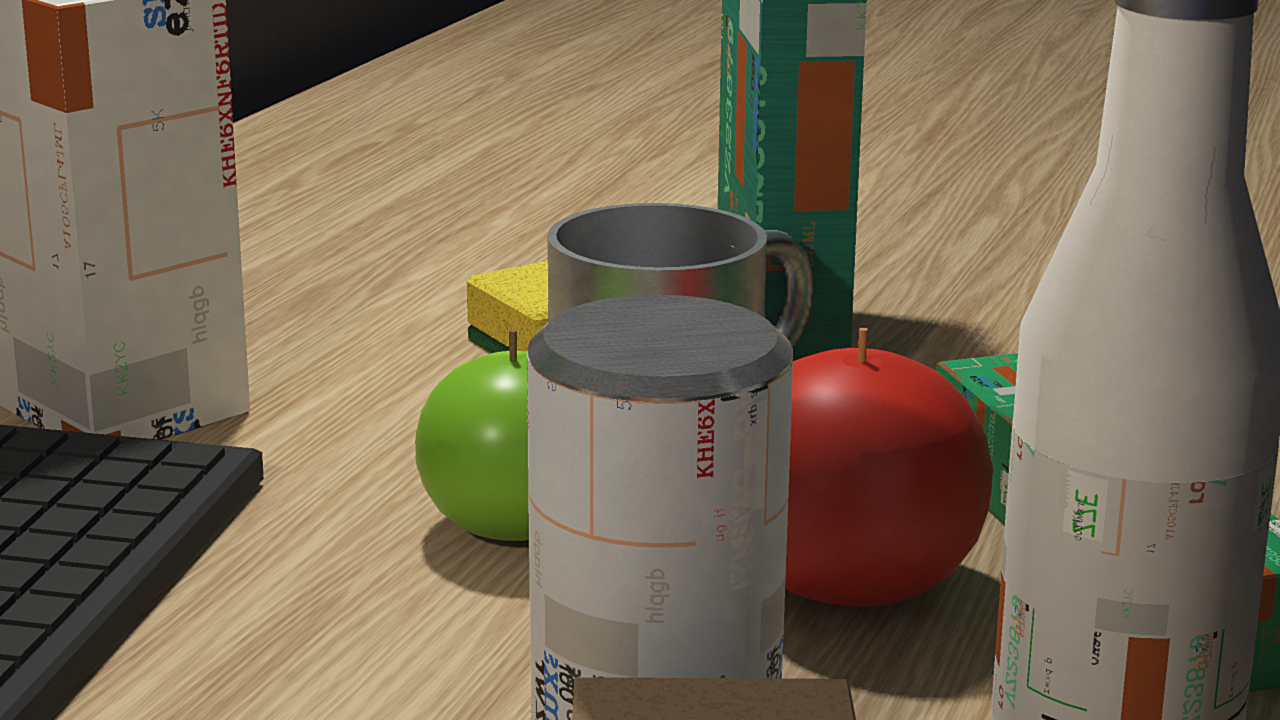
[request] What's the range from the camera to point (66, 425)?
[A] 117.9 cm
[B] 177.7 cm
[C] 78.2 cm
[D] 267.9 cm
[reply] [C] 78.2 cm
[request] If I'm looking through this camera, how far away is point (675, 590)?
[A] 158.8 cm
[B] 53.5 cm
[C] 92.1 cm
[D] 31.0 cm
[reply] [B] 53.5 cm
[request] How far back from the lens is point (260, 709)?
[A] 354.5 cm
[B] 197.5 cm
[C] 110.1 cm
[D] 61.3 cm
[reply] [D] 61.3 cm
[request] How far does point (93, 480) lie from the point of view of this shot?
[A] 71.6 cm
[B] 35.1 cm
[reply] [A] 71.6 cm
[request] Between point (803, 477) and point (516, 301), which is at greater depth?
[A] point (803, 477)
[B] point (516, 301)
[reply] [B] point (516, 301)
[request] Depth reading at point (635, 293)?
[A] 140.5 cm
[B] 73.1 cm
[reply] [B] 73.1 cm
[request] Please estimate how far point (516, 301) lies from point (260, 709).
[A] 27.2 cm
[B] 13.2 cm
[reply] [A] 27.2 cm
